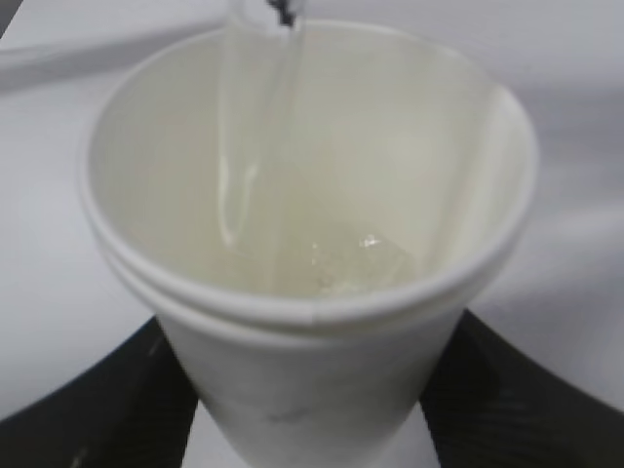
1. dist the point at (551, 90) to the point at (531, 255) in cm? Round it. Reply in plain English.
They're about 14 centimeters apart.
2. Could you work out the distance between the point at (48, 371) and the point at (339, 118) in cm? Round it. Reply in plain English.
Roughly 19 centimeters.
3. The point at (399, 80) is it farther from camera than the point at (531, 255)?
No
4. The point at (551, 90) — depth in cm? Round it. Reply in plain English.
The camera is 31 centimeters from the point at (551, 90).
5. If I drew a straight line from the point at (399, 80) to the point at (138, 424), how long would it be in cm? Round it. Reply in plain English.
Looks like 8 centimeters.
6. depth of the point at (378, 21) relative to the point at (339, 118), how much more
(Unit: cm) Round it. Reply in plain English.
The gap is 30 centimeters.
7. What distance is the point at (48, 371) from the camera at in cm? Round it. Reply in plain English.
About 22 centimeters.
